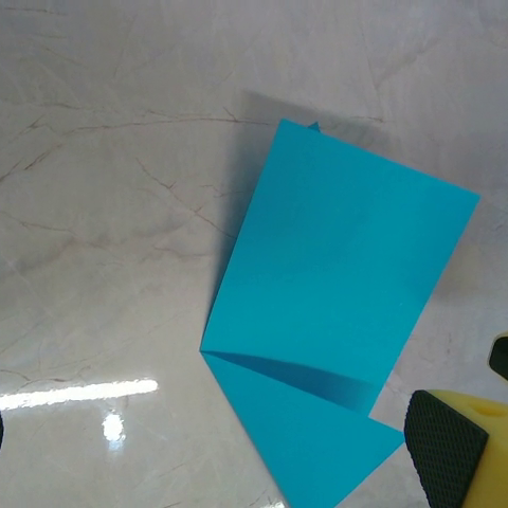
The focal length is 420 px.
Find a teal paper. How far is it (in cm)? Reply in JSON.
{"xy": [348, 237], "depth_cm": 17.0}
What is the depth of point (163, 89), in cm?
14.4
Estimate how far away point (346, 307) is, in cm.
17.9
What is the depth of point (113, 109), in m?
0.135
